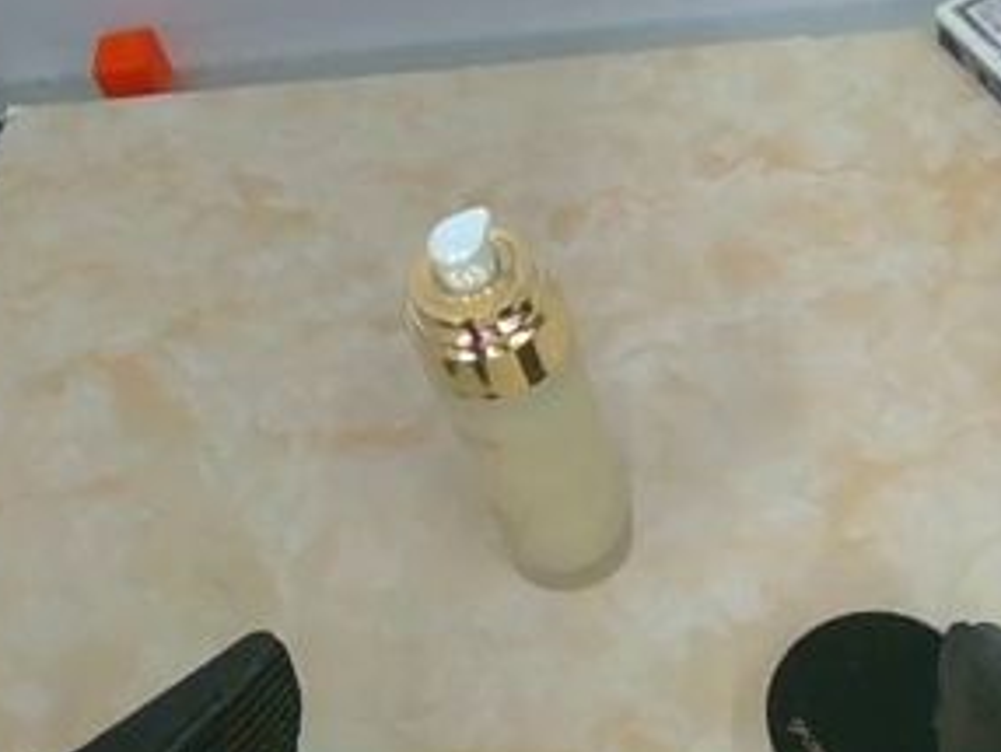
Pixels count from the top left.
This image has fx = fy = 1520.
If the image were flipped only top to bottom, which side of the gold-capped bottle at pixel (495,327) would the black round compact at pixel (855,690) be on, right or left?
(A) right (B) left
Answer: A
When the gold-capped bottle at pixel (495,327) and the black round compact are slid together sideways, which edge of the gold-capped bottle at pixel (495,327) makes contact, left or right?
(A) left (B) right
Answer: B
